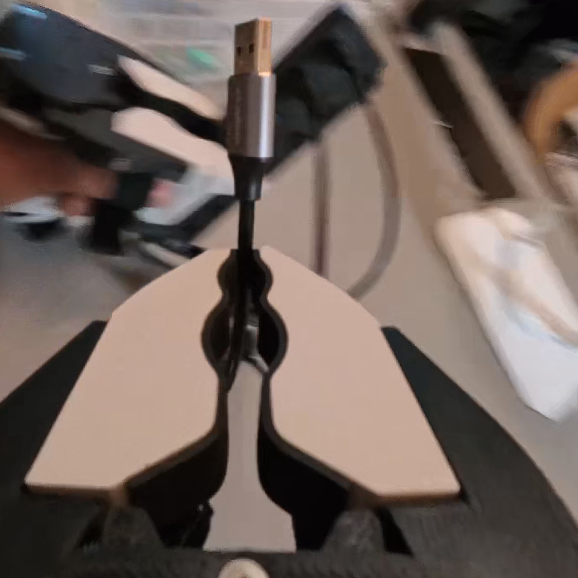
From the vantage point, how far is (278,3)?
354mm

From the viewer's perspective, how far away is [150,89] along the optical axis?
232 millimetres

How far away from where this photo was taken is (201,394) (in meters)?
0.079

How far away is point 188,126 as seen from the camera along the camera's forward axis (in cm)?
25.5

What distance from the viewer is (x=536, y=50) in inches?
94.41

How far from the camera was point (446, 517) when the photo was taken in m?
0.066

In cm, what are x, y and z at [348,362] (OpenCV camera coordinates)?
(1.1, 1.4, 9.0)

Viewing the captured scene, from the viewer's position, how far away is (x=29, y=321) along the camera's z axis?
0.259 m

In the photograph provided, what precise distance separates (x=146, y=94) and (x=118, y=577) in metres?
0.234

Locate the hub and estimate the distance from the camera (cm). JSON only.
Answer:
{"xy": [324, 83], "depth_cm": 22.1}

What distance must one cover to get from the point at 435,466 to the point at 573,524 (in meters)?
0.018

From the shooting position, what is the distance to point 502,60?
2008 mm

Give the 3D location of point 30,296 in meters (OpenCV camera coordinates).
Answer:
(-0.162, 0.004, 0.264)

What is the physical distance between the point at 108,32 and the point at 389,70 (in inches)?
16.06
